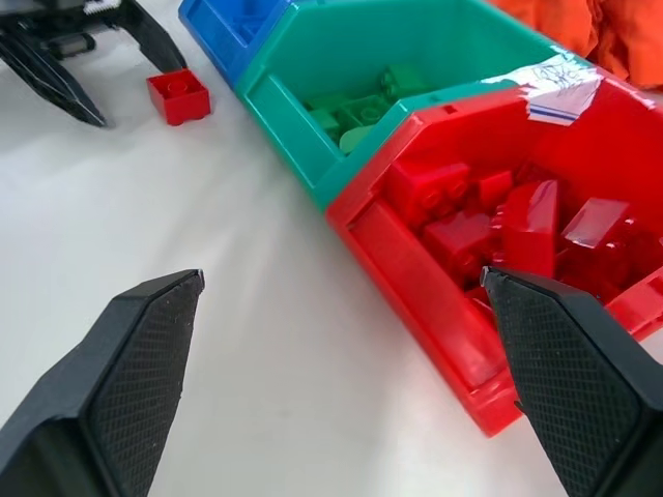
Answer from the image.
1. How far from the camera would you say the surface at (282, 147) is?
~9.3in
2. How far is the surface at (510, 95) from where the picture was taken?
~8.2in
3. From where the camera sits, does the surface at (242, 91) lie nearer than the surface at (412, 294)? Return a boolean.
False
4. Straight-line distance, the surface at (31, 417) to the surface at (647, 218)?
~11.1in
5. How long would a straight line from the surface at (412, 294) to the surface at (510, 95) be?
~4.6in
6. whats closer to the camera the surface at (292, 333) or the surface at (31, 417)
The surface at (31, 417)
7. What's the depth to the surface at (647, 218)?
~9.0in
